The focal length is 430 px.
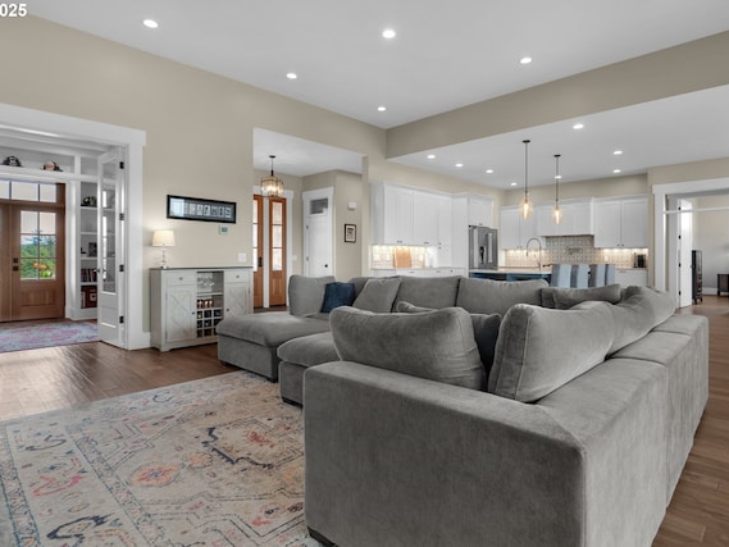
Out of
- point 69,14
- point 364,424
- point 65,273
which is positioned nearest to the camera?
point 364,424

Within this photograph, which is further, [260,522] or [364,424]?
[260,522]

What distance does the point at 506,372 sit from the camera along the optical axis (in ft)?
4.19

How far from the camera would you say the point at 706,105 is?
5029 mm

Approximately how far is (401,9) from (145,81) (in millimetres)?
3087

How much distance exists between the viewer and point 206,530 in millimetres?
1702

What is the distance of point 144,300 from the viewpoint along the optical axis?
516 cm

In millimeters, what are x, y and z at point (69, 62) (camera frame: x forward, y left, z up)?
(4566, 3063, 2203)

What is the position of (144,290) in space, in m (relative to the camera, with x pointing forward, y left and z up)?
(5.17, 2.60, -0.20)

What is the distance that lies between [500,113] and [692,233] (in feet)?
27.2

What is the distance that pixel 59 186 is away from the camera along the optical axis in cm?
787

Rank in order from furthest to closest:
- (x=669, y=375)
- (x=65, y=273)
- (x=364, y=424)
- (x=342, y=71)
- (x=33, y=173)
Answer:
(x=65, y=273) > (x=33, y=173) > (x=342, y=71) > (x=669, y=375) > (x=364, y=424)

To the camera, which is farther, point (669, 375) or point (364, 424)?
point (669, 375)

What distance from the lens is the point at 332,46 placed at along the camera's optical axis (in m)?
4.83

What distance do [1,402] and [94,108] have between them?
10.3 feet

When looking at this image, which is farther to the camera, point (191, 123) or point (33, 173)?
point (33, 173)

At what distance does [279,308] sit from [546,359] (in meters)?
8.30

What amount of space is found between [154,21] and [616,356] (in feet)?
16.6

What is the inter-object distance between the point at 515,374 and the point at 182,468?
1.81m

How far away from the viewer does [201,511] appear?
1834 millimetres

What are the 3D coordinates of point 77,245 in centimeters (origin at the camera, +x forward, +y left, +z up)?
(769, 502, 50)

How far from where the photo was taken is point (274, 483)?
2.05m

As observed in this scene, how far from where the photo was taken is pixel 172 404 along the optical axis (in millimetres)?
3172
